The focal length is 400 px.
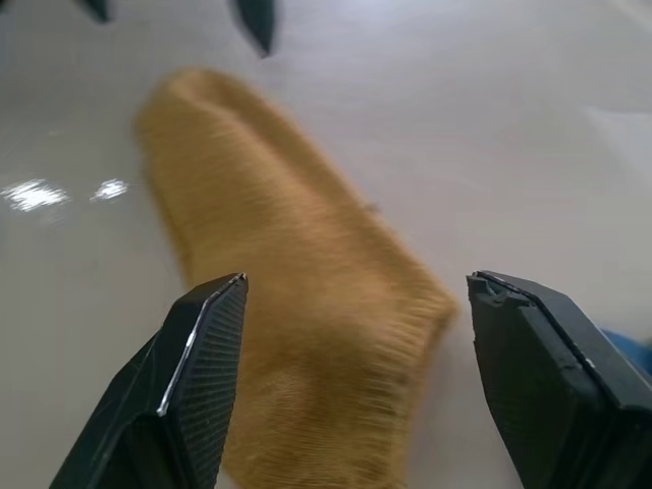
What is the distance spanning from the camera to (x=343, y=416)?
10.3 centimetres

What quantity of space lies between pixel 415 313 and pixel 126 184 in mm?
129

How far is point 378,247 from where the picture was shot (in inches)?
5.66

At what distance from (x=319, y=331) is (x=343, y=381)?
15 mm

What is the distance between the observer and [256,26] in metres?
0.198

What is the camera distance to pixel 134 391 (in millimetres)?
61

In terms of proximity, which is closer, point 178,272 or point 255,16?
point 178,272

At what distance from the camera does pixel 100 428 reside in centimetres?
5.7

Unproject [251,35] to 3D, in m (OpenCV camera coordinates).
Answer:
(-0.035, -0.106, 0.200)

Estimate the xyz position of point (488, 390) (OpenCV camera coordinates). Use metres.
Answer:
(0.037, 0.032, 0.087)

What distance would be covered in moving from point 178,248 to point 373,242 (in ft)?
0.239

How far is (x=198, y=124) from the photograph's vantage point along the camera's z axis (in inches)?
6.15

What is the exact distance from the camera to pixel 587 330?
67 mm

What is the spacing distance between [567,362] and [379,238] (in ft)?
0.288

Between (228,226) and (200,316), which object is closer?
(200,316)

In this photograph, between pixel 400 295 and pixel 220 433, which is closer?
pixel 220 433

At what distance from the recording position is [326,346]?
0.110 metres
